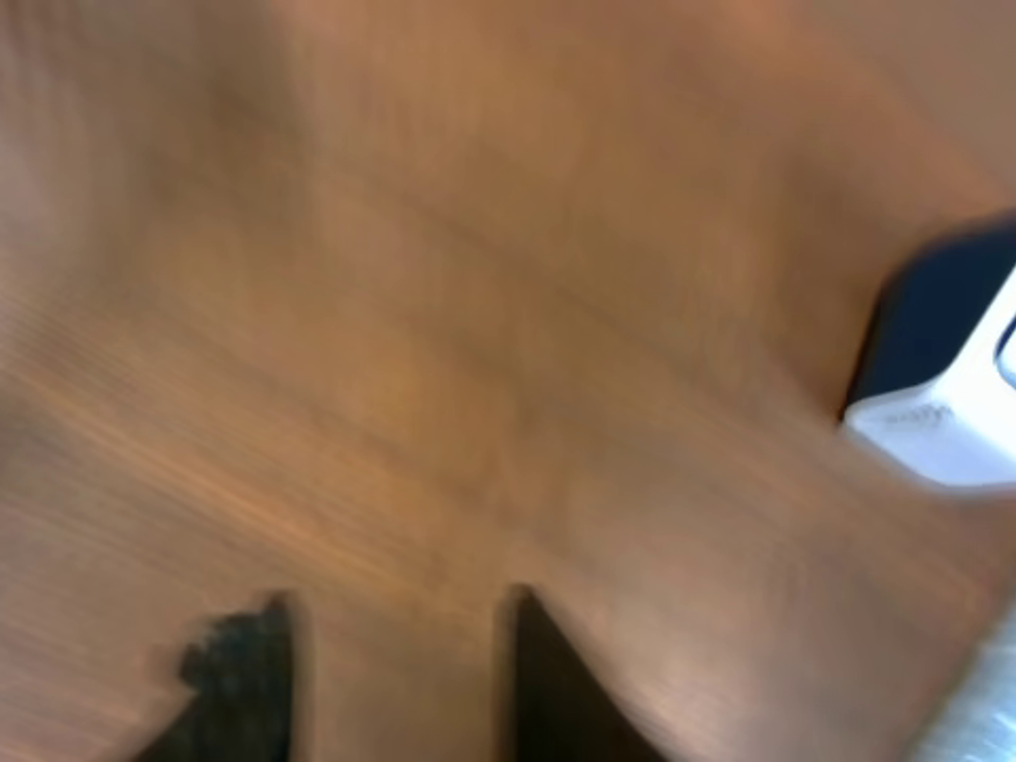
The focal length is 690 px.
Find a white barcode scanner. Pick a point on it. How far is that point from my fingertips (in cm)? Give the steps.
Where the fingertips would meet: at (401, 626), depth: about 9.5 cm
White barcode scanner: at (968, 379), depth: about 29.8 cm
Ahead = object depth - fingertip depth = 29.8 - 9.5 = 20.3 cm
Right of the fingertips: about 24.6 cm
Down from the fingertips: about -3.5 cm
Straight-line distance = sqrt(ahead^2 + right^2 + down^2) = sqrt(20.3^2 + 24.6^2 + (-3.5)^2) = 32.1 cm
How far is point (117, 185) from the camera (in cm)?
24.9
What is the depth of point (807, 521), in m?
0.336
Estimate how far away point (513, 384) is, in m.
0.291
